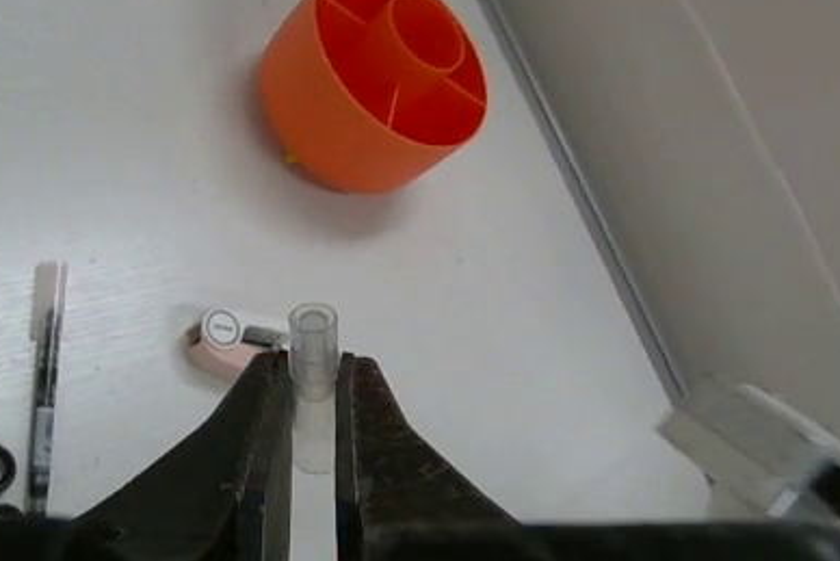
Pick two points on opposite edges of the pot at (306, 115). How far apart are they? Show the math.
Real size ≈ 15.1 cm
Opposite edges: (301, 174), (442, 1)
Size in the image = √((442 - 301)² + (174 - 1)²) = 223 px
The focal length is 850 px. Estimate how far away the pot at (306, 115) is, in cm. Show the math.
Distance from the camera = focal length × real size / size in the image = 850 × 15.1 / 223 = 57.6 cm
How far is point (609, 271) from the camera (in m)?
0.79
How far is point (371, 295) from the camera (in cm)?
60.2
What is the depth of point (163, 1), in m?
0.59
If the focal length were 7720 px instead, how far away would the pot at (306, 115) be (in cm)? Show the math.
Distance from the camera = focal length × real size / size in the image = 7720 × 15.1 / 223 = 522.7 cm
